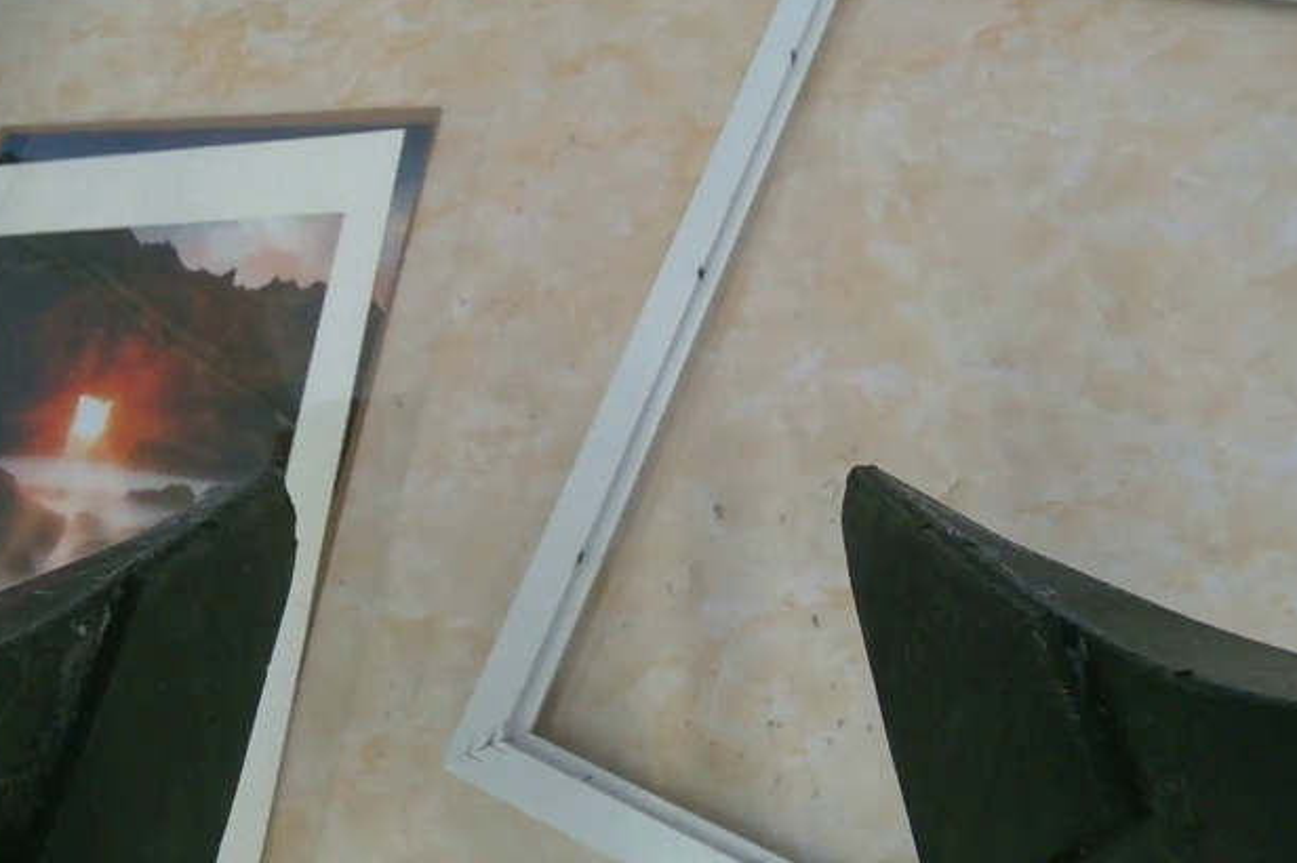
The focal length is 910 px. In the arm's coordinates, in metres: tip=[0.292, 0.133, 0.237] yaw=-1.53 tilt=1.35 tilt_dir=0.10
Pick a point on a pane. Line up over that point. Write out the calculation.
Pane: pixel (1095, 304)
Going straight down, the gripper lands at: (726, 684)
Gap right in the picture ≈ 0.160 m
Gap up in the picture ≈ 0.141 m
Picture right, in the arm's axes = (cos(yaw), sin(yaw)) = (cos(-1.53), sin(-1.53)) = (0.041, -0.999)
Picture up, in the arm's axes = (-sin(yaw), cos(yaw)) = (0.999, 0.041)
Move = gap right * picture right + gap up * picture up = 0.160 * (0.041, -0.999) + 0.141 * (0.999, 0.041) = (0.147, -0.154) m
Goal = tip + move = (0.292, 0.133) + (0.147, -0.154) = (0.439, -0.021) m
Length of the move = sqrt(0.147^2 + (-0.154)^2) = 0.213 m
Lined up before the move (within 0.02 m)? 0.213 >= 0.02, so no
